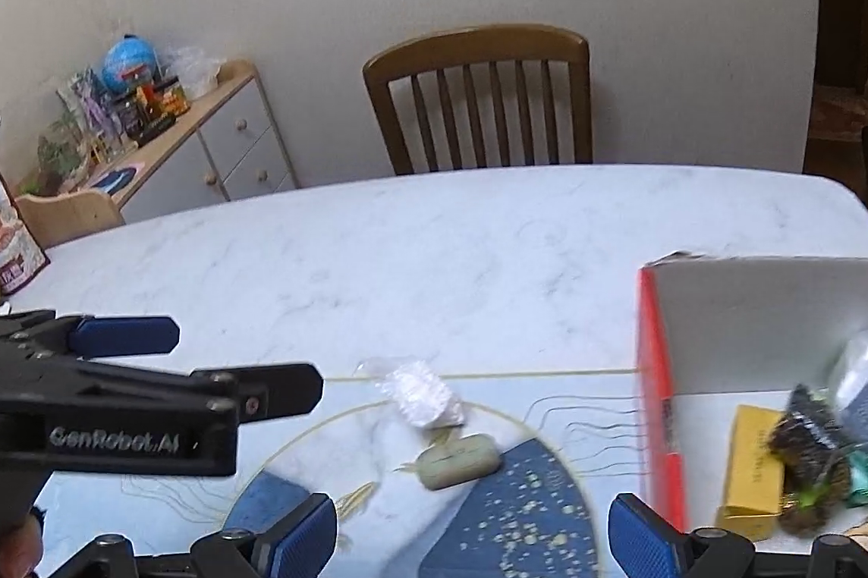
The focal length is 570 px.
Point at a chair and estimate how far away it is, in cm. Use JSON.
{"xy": [479, 45], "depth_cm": 97.4}
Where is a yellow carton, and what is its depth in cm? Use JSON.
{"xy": [751, 469], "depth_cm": 27.9}
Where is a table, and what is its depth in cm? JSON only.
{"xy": [448, 241], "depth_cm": 52.2}
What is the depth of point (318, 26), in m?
1.05
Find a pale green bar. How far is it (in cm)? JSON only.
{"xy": [460, 461], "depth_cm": 34.0}
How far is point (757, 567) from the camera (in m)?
0.08
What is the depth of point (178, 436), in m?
0.13
